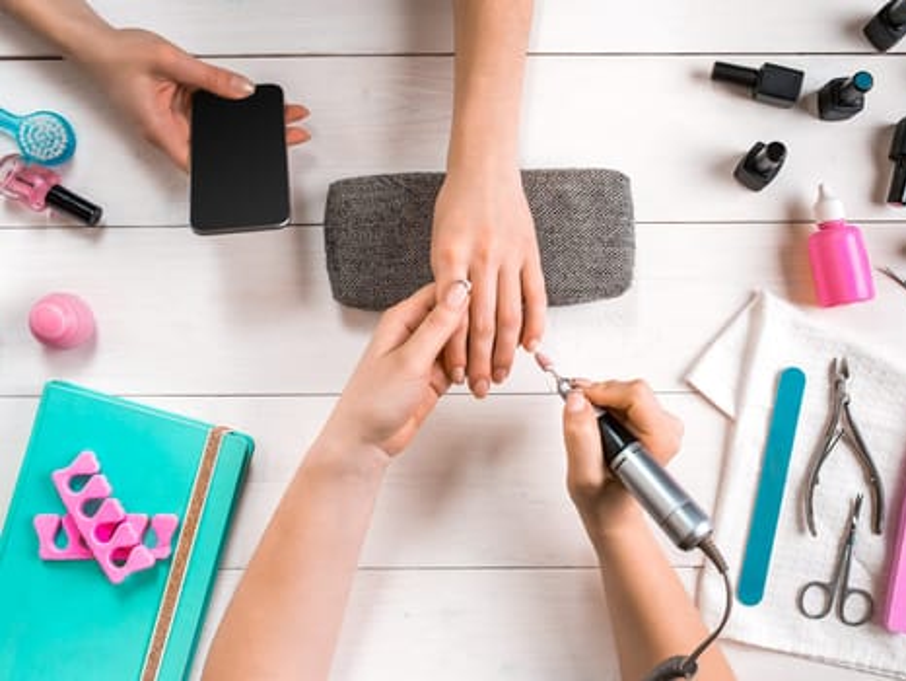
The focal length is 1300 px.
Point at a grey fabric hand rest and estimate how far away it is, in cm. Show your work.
Location: (403, 236)
Opposite edges: (329, 240), (632, 228)
Apparent size = sqrt((632 - 329)**2 + (240 - 228)**2) = 303 px
Real size ~ 22.1 cm
Distance from the camera = focal length * real size / apparent size = 1300 * 22.1 / 303 = 94.8 cm
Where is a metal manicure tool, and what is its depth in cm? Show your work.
Location: (852, 444)
Opposite edges: (836, 358), (873, 532)
Apparent size = sqrt((873 - 836)**2 + (532 - 358)**2) = 178 px
Real size ~ 13.0 cm
Distance from the camera = focal length * real size / apparent size = 1300 * 13.0 / 178 = 94.9 cm
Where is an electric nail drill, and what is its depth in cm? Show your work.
Location: (644, 477)
Opposite edges: (537, 353), (710, 557)
Apparent size = sqrt((710 - 537)**2 + (557 - 353)**2) = 267 px
Real size ~ 16.8 cm
Distance from the camera = focal length * real size / apparent size = 1300 * 16.8 / 267 = 81.8 cm
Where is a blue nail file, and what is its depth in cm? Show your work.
Location: (770, 487)
Opposite edges: (747, 604), (794, 368)
Apparent size = sqrt((794 - 747)**2 + (604 - 368)**2) = 241 px
Real size ~ 17.6 cm
Distance from the camera = focal length * real size / apparent size = 1300 * 17.6 / 241 = 94.9 cm
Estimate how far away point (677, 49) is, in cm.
97.7
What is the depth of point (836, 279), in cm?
94.7
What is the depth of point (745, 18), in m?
0.98
